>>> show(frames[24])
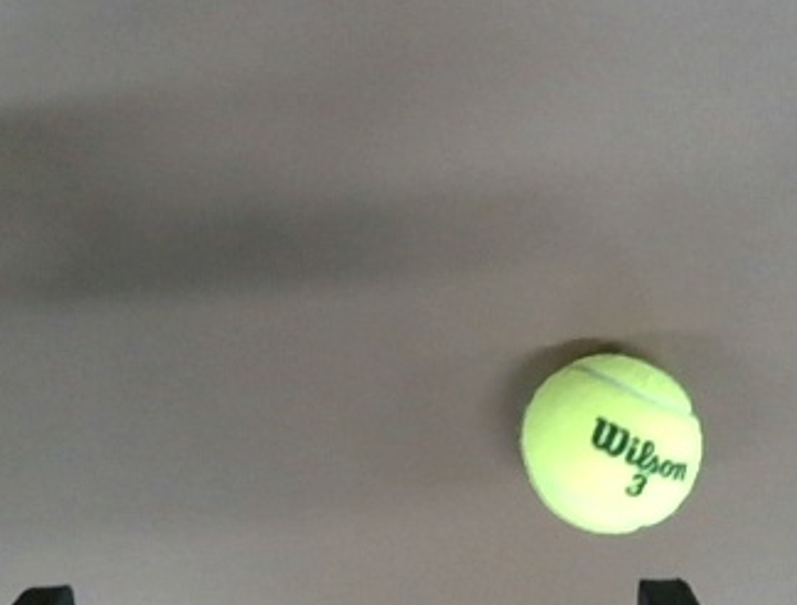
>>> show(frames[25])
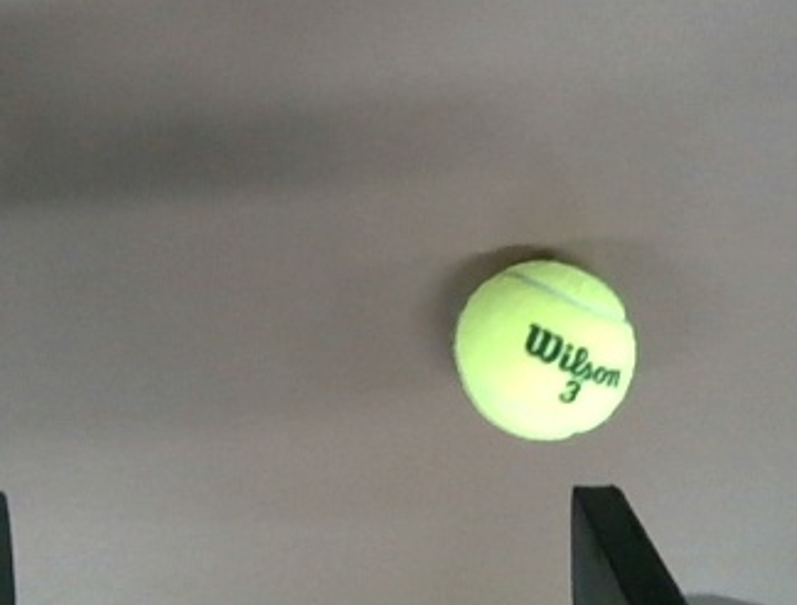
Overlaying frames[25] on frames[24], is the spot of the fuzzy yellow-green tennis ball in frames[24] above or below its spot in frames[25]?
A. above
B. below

B. below

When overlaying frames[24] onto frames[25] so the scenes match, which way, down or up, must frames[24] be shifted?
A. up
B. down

A. up

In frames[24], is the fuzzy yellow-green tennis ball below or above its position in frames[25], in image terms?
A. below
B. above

A. below

